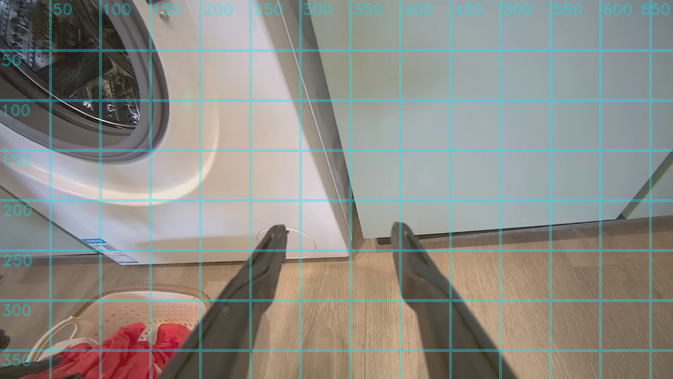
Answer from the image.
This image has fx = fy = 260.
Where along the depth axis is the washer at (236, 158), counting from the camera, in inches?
13.2
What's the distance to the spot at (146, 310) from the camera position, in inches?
17.7
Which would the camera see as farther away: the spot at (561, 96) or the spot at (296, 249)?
spot at (296, 249)
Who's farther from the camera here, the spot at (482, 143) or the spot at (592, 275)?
spot at (592, 275)
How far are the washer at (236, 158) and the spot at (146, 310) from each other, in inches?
13.8
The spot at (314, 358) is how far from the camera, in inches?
16.7
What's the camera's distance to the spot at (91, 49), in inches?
17.9
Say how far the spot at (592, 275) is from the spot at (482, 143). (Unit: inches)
13.9
